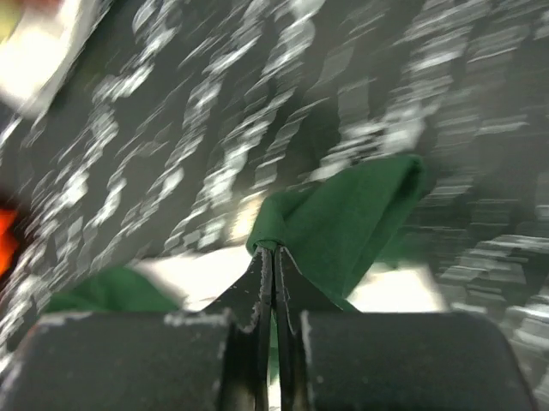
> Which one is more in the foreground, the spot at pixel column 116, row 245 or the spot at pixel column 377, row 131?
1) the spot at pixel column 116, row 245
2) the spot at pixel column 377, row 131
2) the spot at pixel column 377, row 131
